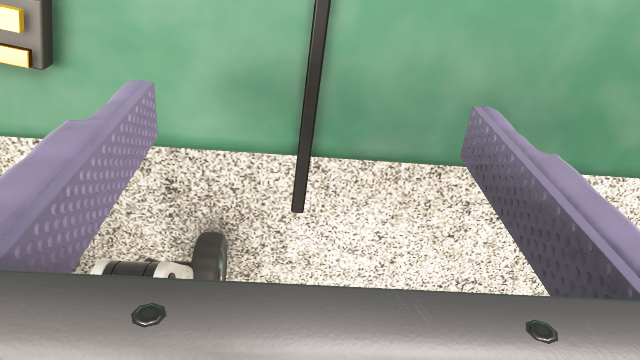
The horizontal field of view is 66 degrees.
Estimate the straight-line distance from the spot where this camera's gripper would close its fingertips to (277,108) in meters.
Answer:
0.073

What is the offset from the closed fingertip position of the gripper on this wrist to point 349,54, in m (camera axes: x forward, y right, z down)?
(0.056, 0.018, -0.042)

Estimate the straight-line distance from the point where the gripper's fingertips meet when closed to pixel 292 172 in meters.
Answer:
0.900

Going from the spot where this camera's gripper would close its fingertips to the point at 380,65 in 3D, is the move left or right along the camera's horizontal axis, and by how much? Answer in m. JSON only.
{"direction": "right", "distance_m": 0.035}

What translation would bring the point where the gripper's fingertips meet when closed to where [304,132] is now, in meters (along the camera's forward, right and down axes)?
(0.071, -0.006, -0.002)

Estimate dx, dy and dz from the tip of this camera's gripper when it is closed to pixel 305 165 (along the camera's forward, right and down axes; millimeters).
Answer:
(80, -6, 16)

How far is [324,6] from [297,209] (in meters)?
0.119

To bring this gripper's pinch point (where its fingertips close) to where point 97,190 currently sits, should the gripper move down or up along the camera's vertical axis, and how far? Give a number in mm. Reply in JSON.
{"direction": "down", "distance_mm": 28}

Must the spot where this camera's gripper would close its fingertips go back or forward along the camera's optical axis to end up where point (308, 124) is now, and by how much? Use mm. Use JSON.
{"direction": "forward", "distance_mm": 68}

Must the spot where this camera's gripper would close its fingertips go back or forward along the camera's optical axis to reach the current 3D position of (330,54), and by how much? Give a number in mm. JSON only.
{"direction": "forward", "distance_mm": 55}

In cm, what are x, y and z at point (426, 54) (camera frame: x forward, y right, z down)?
(26.4, 5.7, -6.7)

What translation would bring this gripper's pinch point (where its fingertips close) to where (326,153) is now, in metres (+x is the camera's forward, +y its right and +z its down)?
(0.085, 0.006, 0.009)

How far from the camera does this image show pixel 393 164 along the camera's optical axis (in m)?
1.104

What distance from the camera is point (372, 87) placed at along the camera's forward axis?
272 mm

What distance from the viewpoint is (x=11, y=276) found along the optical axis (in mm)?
75

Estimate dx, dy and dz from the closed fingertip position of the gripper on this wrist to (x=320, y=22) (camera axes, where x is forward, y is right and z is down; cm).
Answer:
(4.3, 0.3, -5.5)

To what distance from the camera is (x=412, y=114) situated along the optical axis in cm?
28.0

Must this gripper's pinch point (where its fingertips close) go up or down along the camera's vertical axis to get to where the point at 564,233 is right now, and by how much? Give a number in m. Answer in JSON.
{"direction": "down", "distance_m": 0.039}
